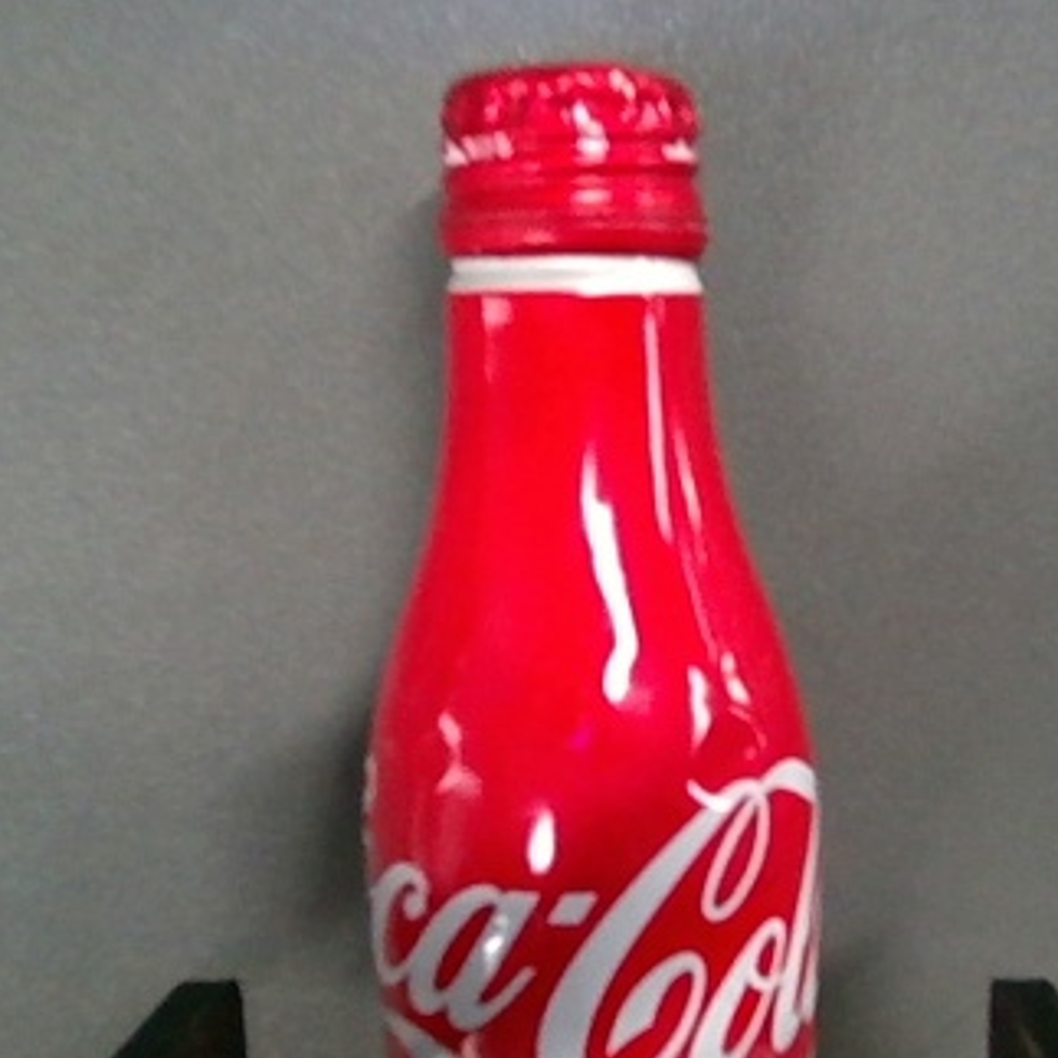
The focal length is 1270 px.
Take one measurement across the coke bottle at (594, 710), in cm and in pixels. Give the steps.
Actual span ≈ 4.4 cm
Edge pixels: (378, 710), (800, 710)
Span in the image = 800 - 378 = 422 px
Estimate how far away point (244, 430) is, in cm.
15.5
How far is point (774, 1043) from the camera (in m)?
0.133
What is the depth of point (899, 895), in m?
0.184
